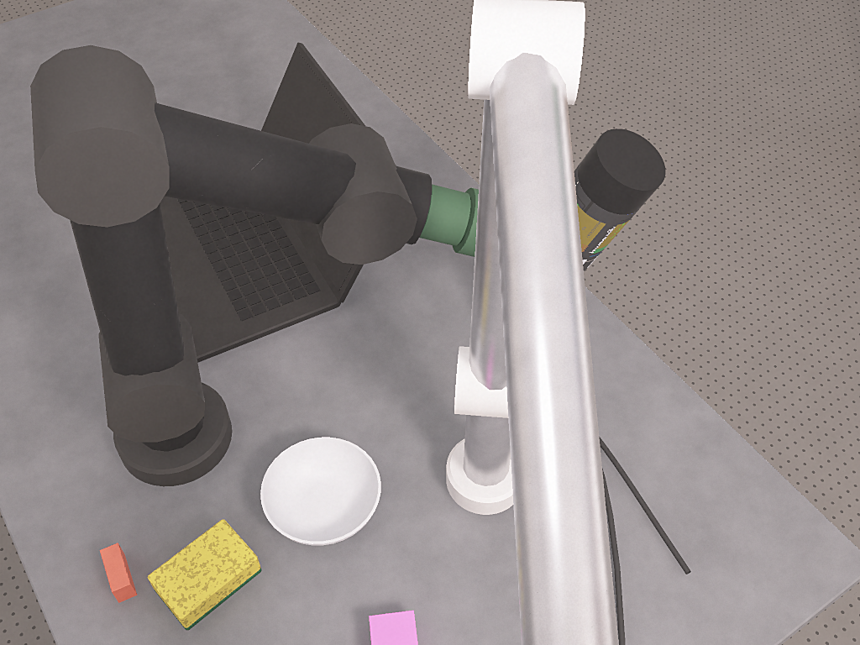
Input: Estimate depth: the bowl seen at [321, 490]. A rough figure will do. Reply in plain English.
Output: Estimated at 1038 millimeters.
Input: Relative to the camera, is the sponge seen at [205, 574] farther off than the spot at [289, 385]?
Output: no
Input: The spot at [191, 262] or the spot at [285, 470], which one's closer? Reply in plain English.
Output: The nearer one is the spot at [285, 470].
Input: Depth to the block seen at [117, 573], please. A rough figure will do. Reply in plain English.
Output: 950 millimeters or so.
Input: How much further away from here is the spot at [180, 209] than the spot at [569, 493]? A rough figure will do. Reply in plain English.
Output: My estimate is 821 millimeters.
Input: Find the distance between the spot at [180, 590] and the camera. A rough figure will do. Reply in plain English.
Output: About 933 millimeters.
